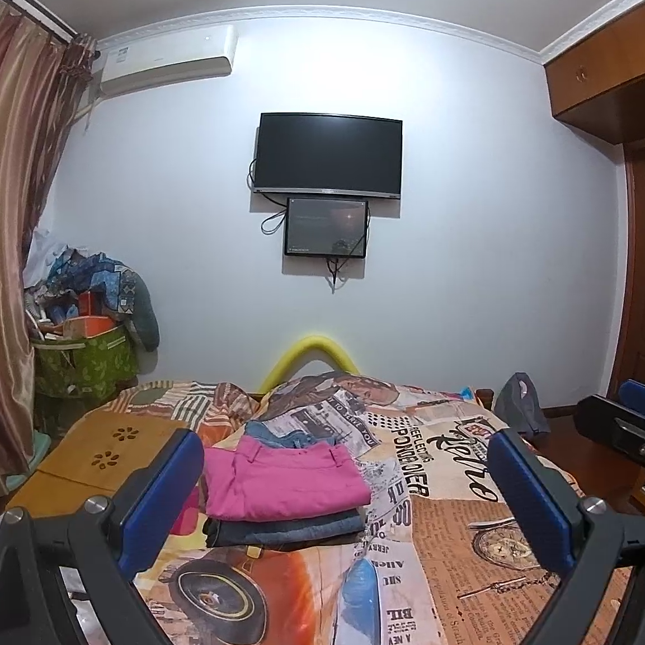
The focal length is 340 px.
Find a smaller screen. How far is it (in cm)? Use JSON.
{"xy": [326, 227], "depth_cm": 157.0}
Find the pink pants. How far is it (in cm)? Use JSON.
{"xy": [283, 478], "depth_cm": 49.8}
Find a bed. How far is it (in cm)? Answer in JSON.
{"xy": [456, 561], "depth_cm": 37.8}
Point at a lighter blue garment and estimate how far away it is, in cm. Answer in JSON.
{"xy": [297, 436], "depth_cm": 69.1}
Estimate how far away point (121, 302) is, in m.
1.394
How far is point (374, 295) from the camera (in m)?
1.736
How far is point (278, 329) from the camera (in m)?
1.724
